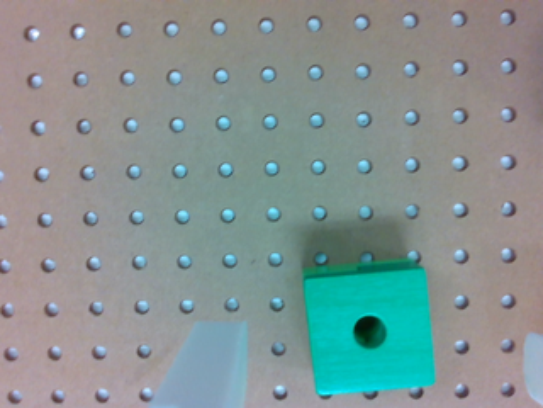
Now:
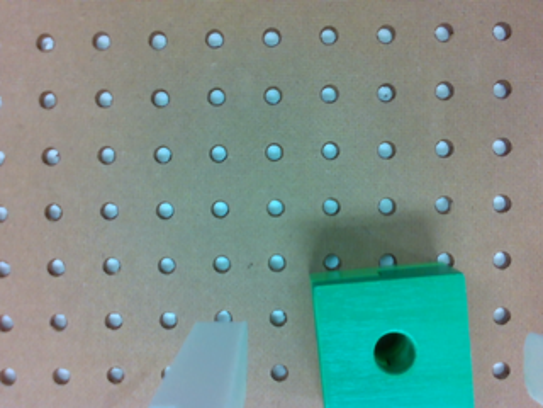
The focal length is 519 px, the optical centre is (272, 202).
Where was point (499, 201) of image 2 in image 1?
[459, 208]
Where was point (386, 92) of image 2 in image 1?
[363, 118]
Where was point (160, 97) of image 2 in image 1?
[176, 124]
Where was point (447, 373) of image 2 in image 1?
[410, 348]
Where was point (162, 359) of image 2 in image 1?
[182, 338]
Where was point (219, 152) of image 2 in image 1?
[226, 168]
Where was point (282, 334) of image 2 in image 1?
[280, 317]
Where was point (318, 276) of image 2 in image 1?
[309, 270]
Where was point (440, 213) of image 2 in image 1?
[409, 218]
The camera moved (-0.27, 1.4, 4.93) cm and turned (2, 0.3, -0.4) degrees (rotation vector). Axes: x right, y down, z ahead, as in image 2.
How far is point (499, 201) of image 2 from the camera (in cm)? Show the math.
Match in image 1: (459, 208)
Lens distortion: small
With the camera's turn undone = (459, 208) rotated by (-2, -0.3, 0.4) degrees = (456, 227)
Parallax in x = 456 - 499 = -43 px
Pixels from centre = 456 - 272 = 184 px
Depth = (focal length * move right - pixels from centre * move ahead) / parallax = (519 * (-0.27) - 184 * 4.93) / (-43) = (-140.13 - 907.12) / (-43) = -1047.25 / (-43) = 24.4 cm
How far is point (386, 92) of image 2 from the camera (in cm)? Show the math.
Match in image 1: (363, 118)
Lens distortion: small
With the camera's turn undone = (363, 118) rotated by (-2, -0.3, 0.4) degrees = (360, 137)
Parallax in y = 137 - 92 = 45 px
Pixels from centre = 137 - 202 = -65 px
Depth = (focal length * move down - pixels from centre * move ahead) / parallax = (519 * 1.4 - (-65) * 4.93) / 45 = (726.6 - (-320.45)) / 45 = 1047.05 / 45 = 23.3 cm
